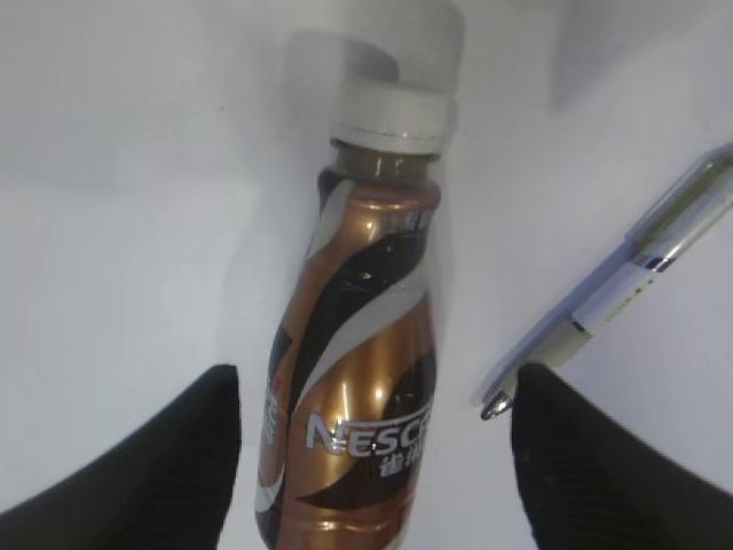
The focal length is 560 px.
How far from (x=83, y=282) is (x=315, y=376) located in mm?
101

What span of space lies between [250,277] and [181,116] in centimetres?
6.2

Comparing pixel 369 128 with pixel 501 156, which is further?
pixel 501 156

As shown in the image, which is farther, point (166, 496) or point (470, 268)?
point (470, 268)

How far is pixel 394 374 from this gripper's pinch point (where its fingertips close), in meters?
0.049

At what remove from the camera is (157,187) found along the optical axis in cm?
19.7

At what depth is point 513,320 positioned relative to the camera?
0.731ft

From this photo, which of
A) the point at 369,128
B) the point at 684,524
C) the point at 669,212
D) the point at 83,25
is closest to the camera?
the point at 684,524

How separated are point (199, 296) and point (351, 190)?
8.6 centimetres

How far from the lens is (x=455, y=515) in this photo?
259 millimetres

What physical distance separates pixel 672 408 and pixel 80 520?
24.2 centimetres

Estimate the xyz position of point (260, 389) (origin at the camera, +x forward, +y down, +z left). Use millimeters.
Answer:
(229, 54, 44)

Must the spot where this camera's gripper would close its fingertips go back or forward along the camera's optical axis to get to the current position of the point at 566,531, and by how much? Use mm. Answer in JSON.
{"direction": "back", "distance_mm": 27}

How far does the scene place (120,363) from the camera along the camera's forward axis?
22.2 centimetres

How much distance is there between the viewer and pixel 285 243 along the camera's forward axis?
206 mm

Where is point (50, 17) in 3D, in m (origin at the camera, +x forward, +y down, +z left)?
(0.176, -0.074, 0.098)

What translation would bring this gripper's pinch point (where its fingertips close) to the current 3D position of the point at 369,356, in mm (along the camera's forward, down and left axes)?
(45, -2, 2)

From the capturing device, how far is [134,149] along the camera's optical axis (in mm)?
192

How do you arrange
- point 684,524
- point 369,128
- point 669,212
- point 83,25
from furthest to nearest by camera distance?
point 669,212, point 83,25, point 369,128, point 684,524

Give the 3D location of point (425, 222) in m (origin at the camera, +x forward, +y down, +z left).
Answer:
(0.166, -0.010, -0.017)

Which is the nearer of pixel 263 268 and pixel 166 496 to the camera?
pixel 166 496

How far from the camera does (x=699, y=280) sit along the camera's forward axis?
0.220 meters

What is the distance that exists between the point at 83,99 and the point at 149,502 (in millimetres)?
153

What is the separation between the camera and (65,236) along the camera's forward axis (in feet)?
0.662

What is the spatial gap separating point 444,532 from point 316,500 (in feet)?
0.366

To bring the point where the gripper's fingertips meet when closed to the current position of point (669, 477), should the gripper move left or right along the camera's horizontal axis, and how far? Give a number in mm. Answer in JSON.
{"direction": "right", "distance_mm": 39}

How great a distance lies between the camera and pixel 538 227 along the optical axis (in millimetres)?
209
